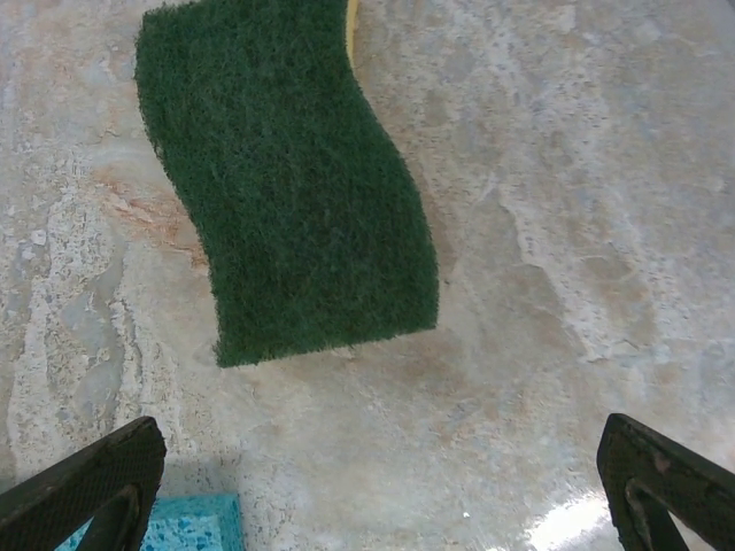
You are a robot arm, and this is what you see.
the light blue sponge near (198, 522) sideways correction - Left 2.2 inches.
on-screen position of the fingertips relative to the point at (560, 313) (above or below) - Below.
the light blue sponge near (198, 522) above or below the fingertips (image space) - Below.
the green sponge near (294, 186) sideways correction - Left 1.0 inches.
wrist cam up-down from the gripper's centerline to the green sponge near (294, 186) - Up 1.6 inches.
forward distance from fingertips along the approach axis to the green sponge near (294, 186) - 2.1 inches.
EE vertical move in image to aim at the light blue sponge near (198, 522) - Down.
